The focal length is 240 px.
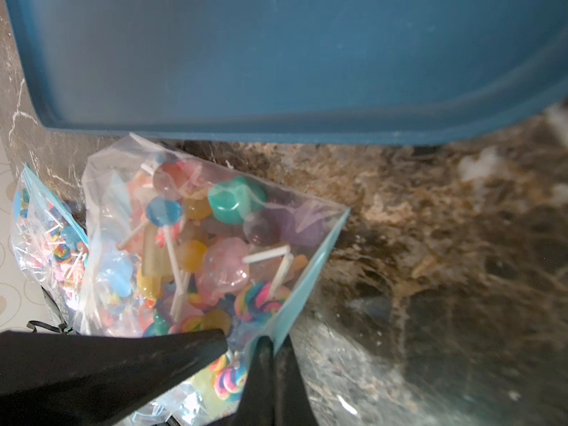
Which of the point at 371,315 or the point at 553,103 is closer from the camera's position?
the point at 553,103

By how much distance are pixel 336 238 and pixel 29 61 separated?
326 millimetres

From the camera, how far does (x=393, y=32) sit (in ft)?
0.21

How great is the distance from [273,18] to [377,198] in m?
0.07

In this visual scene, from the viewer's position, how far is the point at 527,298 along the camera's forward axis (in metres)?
0.07

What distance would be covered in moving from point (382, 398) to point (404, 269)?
54 mm

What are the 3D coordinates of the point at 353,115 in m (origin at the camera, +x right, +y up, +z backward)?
(0.021, 0.028, -0.074)

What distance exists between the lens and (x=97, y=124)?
173 millimetres

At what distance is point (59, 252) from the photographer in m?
0.26

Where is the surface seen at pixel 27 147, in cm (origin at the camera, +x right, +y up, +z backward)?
(-38.5, 9.1, -33.8)

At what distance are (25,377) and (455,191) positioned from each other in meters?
0.14

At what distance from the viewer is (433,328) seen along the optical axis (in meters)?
0.08

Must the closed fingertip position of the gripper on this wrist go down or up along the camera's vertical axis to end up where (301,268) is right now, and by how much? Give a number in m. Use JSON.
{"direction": "up", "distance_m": 0.031}

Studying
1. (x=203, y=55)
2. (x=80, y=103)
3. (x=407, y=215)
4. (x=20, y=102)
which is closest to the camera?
(x=407, y=215)

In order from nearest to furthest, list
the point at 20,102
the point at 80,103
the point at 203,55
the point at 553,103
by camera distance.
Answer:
the point at 553,103
the point at 203,55
the point at 80,103
the point at 20,102

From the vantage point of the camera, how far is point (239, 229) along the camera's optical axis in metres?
0.10

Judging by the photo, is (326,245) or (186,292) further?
(186,292)

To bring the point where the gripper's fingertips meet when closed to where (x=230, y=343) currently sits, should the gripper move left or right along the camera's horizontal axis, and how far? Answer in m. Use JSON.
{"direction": "left", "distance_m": 0.021}

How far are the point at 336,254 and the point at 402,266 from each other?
0.02 metres

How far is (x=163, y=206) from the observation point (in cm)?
10.9

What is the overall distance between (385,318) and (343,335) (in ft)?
0.07

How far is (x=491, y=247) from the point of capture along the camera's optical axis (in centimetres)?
6.8

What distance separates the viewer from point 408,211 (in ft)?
0.25

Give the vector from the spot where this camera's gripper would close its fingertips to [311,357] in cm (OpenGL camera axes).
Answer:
(1.7, -1.3, -1.8)

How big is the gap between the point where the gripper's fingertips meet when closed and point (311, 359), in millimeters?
29

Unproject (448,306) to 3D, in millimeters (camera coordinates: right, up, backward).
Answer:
(51, -27, -77)

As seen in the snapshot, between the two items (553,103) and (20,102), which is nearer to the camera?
(553,103)
